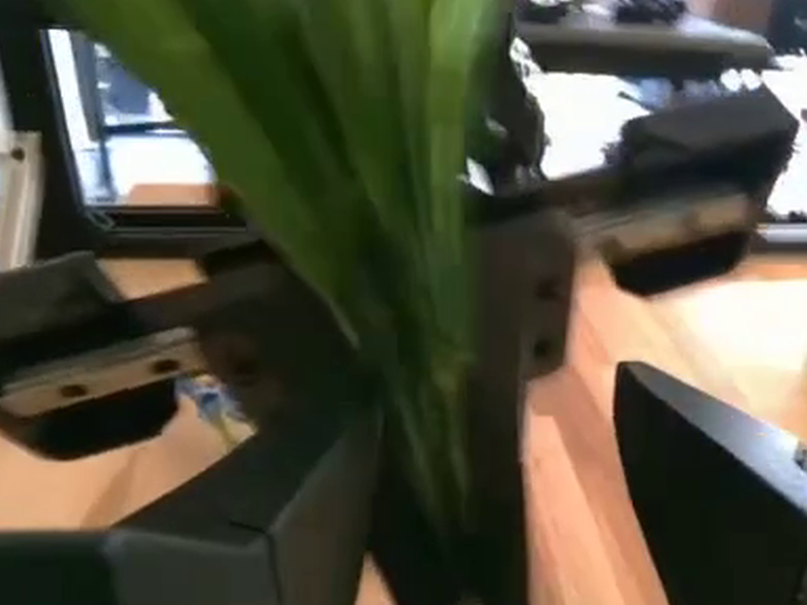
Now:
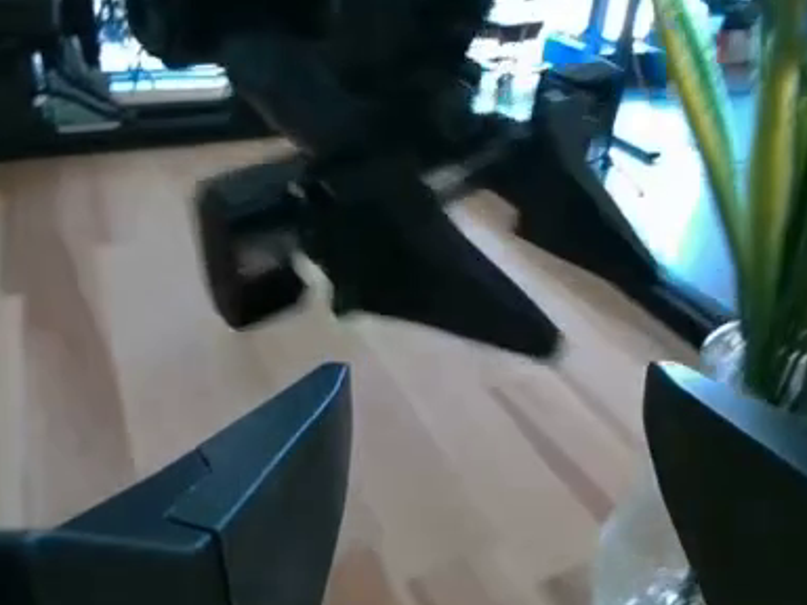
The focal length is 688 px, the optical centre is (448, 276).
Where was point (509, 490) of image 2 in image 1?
out of view
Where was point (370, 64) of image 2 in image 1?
moved
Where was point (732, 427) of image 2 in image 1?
on the gripper
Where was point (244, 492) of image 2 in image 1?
on the gripper
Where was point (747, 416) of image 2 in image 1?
on the gripper
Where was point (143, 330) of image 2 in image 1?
hidden
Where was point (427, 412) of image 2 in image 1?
out of view
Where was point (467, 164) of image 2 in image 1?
moved
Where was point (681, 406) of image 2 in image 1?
on the gripper
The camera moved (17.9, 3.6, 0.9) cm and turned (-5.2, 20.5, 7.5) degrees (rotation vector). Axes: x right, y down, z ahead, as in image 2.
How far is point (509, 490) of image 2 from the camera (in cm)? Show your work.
In image 1: out of view, so can't triangulate
Depth by eye ≈ 32.1 cm
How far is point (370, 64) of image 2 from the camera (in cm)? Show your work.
In image 1: it moved, so can't triangulate
Depth by eye ≈ 23.3 cm
